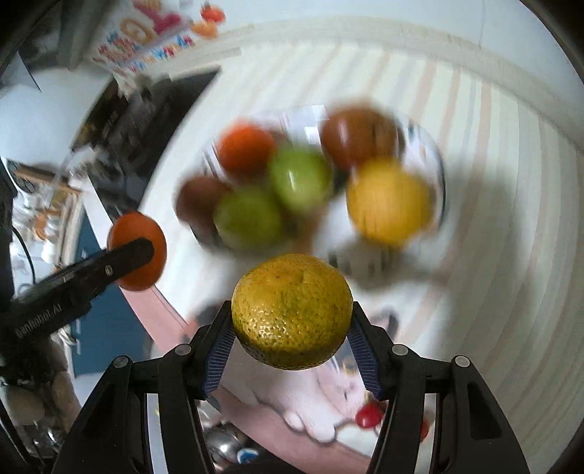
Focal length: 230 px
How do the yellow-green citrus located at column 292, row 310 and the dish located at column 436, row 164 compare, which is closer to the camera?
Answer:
The yellow-green citrus is closer.
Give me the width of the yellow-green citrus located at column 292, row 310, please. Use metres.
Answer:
My estimate is 0.050 m.
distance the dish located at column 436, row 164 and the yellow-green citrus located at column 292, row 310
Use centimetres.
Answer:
Straight line: 17.3 cm.
